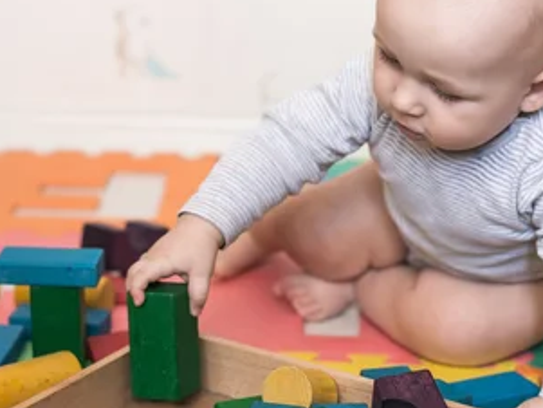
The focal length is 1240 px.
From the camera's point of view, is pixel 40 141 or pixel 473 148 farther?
pixel 40 141

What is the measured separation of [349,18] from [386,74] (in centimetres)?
79

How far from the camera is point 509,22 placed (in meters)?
0.95

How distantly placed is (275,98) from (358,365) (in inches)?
27.0

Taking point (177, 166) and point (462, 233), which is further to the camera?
point (177, 166)

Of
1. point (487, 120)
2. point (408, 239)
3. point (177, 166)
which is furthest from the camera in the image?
point (177, 166)

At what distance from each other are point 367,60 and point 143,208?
1.83 feet

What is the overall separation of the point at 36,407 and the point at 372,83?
404 mm

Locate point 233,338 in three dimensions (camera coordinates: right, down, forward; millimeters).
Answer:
(-39, 139, 1288)

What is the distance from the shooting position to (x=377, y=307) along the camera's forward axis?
1293 mm

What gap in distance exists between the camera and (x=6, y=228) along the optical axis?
5.14ft

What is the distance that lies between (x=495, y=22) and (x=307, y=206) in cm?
42

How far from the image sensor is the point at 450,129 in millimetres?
1006

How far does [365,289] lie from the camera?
51.8 inches

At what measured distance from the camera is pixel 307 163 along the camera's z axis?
1191mm

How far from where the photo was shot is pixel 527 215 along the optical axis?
1096 mm

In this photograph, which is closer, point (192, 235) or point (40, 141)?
point (192, 235)

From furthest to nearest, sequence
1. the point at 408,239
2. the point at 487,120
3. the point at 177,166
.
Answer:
the point at 177,166
the point at 408,239
the point at 487,120

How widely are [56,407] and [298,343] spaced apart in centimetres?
32

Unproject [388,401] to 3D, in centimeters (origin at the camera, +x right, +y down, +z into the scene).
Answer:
(9, 15, 94)

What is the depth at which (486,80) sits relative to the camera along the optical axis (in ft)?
3.20

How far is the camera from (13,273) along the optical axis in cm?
113

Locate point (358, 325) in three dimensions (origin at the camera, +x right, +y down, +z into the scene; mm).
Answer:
(92, 129, 1324)
